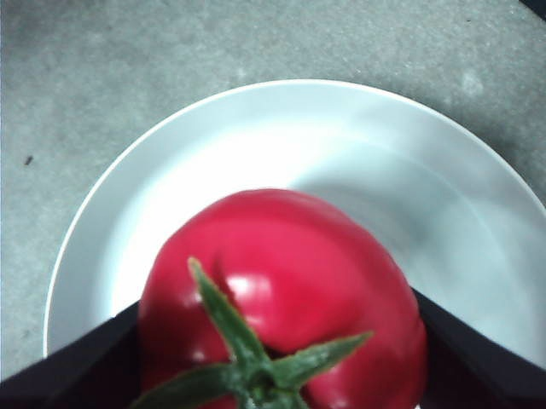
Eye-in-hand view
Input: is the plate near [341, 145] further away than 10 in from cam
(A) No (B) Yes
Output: (A)
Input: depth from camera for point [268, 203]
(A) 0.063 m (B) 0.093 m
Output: (B)
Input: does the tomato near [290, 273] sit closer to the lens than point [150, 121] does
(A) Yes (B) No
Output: (A)
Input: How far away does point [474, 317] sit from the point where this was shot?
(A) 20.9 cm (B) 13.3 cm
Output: (B)
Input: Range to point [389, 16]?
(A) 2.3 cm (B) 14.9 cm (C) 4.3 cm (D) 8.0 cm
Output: (B)
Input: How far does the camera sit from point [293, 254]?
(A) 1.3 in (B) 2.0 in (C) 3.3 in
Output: (C)
